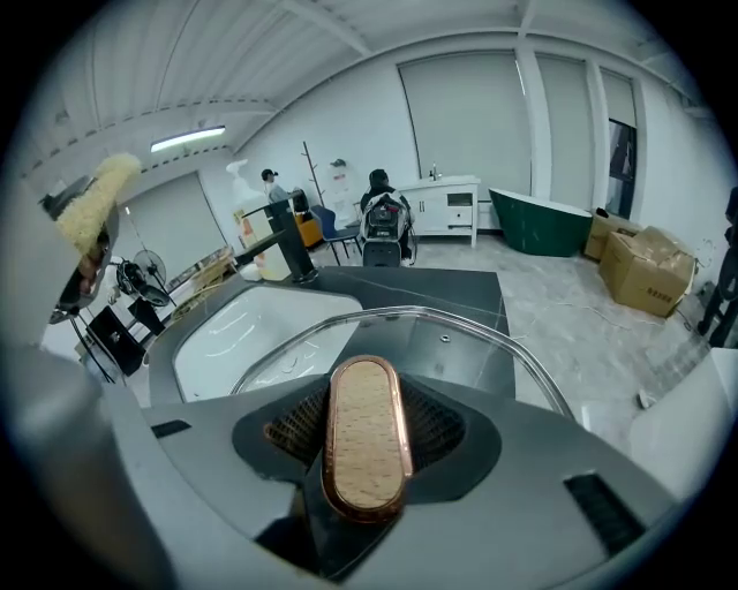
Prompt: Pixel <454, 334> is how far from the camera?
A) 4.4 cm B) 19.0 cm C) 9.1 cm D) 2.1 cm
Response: B)

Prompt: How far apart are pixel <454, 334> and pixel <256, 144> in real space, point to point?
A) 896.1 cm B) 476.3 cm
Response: B)

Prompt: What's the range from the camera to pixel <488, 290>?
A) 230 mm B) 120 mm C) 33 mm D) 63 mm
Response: A)

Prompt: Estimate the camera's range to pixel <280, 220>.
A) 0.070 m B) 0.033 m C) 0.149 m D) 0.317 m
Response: D)

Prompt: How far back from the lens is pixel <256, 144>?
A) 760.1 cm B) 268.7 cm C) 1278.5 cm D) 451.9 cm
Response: B)

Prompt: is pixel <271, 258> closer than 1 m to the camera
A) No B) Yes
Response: B)

